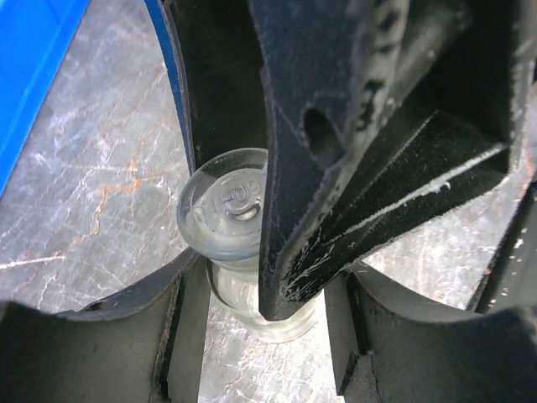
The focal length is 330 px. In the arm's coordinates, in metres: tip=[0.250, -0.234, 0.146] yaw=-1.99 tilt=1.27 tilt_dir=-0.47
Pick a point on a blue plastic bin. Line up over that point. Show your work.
Blue plastic bin: at (38, 28)
Spot straight below the gripper: (269, 243)
Offset right in the image: about -0.183 m
Offset up in the image: about 0.193 m
Image right, in the arm's axes = (cos(yaw), sin(yaw)) = (cos(-1.99), sin(-1.99)) = (-0.407, -0.913)
Image up, in the arm's axes = (-sin(yaw), cos(yaw)) = (0.913, -0.407)
Move = offset right * image right + offset up * image up = -0.183 * (-0.407, -0.913) + 0.193 * (0.913, -0.407) = (0.251, 0.089) m
Target = tip + move = (0.250, -0.234) + (0.251, 0.089) = (0.501, -0.145) m
Length of the move = sqrt(0.251^2 + 0.089^2) = 0.266 m
Lined up before the move (within 0.02 m)? 0.266 >= 0.02, so no
